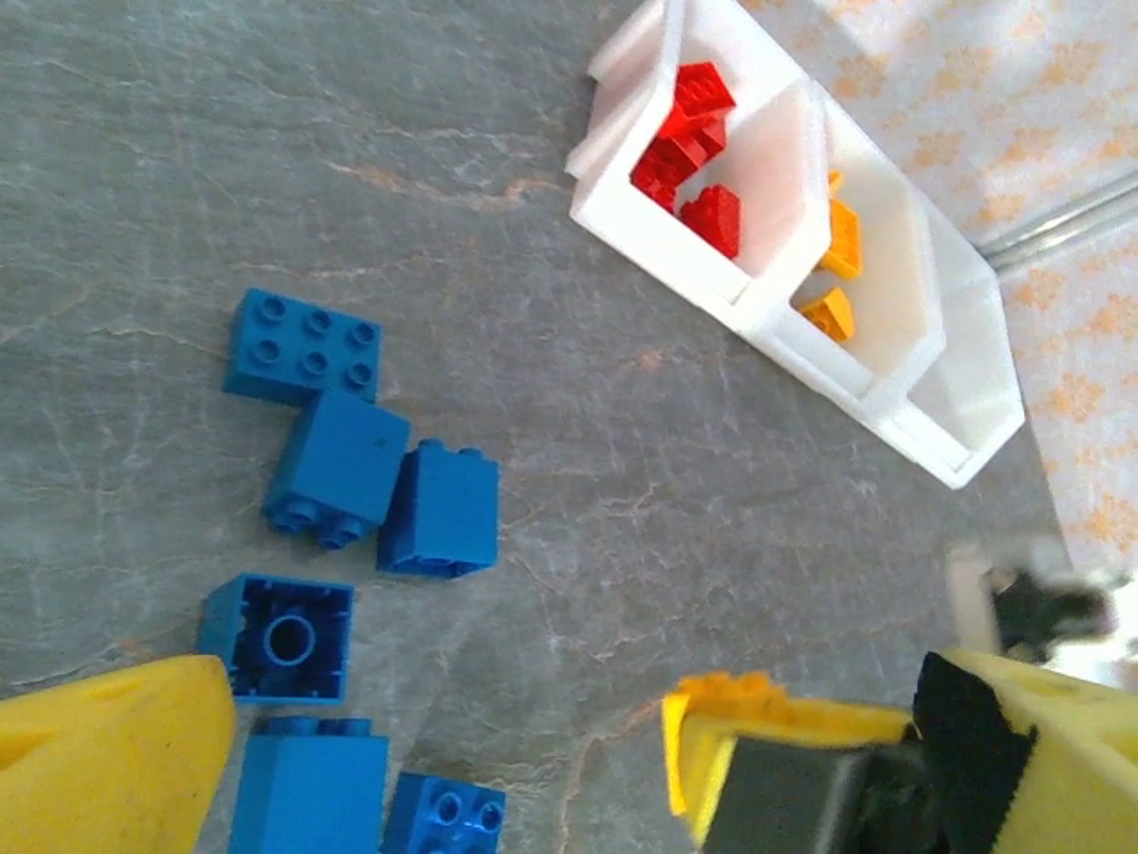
Pushing the blue brick at (338, 470) rightward: does that bring it nearer the image centre? Format: JSON -> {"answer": "yes"}
Could the gripper sweep through the whole right half of the photo and hit the blue brick at (338, 470)? Format: JSON -> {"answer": "no"}
